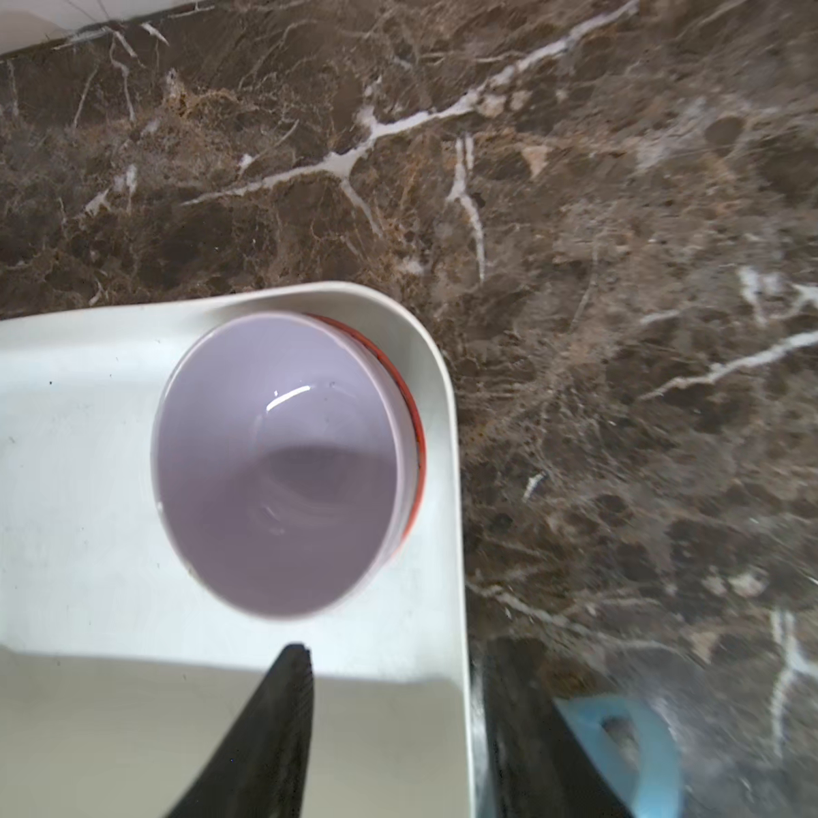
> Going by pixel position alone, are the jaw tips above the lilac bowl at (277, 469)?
no
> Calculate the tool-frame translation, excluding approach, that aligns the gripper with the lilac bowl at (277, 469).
left: 5.8 cm, down: 4.2 cm
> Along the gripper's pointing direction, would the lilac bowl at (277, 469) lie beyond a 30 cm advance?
no
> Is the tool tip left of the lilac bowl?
no
